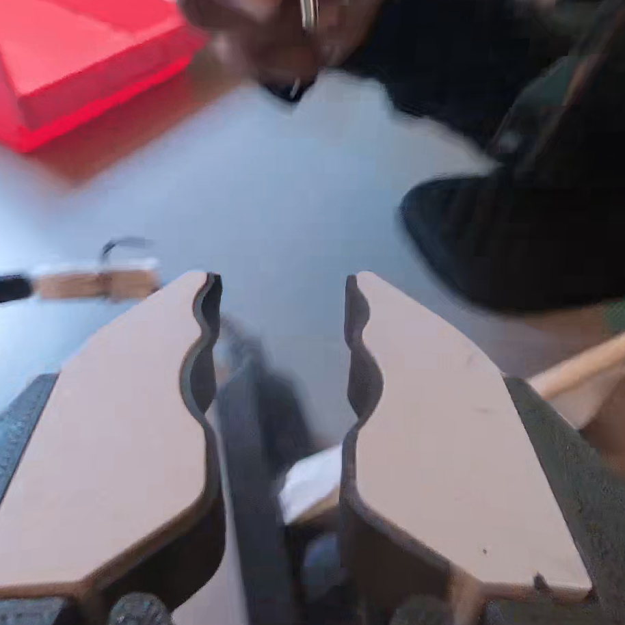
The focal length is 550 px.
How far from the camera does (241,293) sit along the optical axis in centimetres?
32.5

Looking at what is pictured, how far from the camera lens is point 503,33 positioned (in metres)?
0.298

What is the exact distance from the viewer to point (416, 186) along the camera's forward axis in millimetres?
402

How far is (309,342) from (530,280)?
15.0 cm

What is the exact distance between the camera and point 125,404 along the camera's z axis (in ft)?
0.281

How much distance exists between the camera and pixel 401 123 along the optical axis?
496 mm

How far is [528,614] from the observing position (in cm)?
6.1

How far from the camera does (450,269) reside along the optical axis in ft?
1.165

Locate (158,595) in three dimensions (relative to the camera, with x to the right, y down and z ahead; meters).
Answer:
(-0.020, 0.036, 0.069)

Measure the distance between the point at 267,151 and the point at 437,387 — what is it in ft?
1.197

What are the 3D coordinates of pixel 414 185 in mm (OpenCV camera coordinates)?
(79, -99, 435)

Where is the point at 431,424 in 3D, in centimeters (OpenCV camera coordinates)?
(1.8, 1.7, 8.5)

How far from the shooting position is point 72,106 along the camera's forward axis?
365 mm

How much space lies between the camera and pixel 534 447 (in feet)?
0.270
